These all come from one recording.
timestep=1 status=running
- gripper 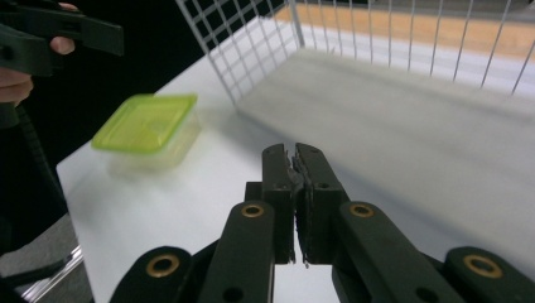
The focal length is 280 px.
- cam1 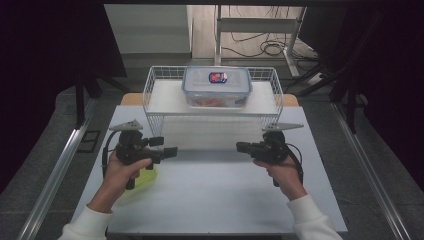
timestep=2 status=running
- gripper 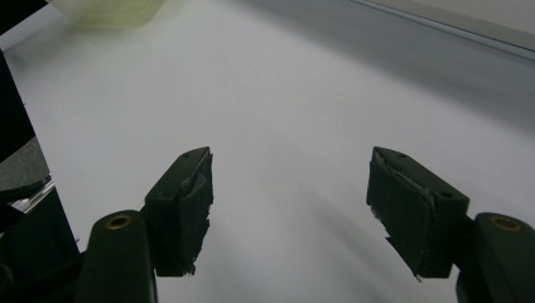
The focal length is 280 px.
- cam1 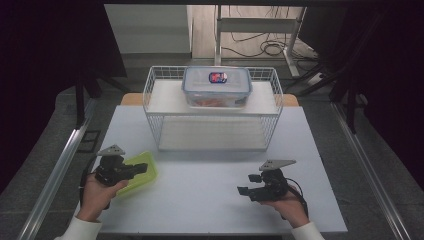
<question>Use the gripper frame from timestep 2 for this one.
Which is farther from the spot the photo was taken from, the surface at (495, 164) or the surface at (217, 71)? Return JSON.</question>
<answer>{"answer": "surface at (217, 71)"}</answer>
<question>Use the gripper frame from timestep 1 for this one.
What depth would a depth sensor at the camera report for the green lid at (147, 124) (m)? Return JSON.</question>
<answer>{"answer_m": 0.433}</answer>
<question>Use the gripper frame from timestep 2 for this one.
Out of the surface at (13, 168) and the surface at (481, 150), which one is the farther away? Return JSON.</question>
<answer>{"answer": "surface at (13, 168)"}</answer>
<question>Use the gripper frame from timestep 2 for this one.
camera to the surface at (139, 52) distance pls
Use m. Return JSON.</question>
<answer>{"answer_m": 0.277}</answer>
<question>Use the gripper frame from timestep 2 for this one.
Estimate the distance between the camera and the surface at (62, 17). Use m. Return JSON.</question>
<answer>{"answer_m": 0.366}</answer>
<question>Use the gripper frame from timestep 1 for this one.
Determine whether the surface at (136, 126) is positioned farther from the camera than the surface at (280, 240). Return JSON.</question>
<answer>{"answer": true}</answer>
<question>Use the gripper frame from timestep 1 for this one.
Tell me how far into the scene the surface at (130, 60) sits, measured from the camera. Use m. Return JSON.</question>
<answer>{"answer_m": 0.848}</answer>
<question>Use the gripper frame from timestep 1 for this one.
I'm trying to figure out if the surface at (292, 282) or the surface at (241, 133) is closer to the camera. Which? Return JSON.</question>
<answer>{"answer": "surface at (292, 282)"}</answer>
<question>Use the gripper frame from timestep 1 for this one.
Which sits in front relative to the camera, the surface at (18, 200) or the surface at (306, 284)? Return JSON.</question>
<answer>{"answer": "surface at (306, 284)"}</answer>
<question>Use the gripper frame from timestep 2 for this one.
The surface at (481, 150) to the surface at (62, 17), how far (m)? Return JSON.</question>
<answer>{"answer_m": 0.482}</answer>
